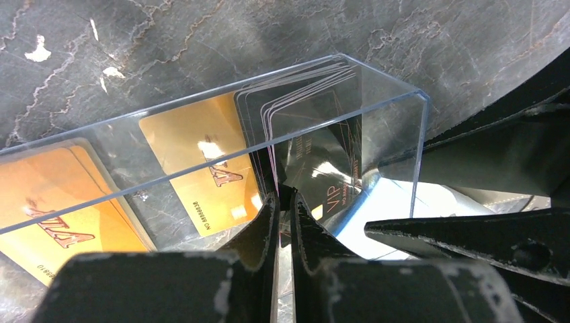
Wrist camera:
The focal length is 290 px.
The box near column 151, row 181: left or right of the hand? left
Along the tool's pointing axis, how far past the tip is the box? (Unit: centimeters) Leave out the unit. 0.9
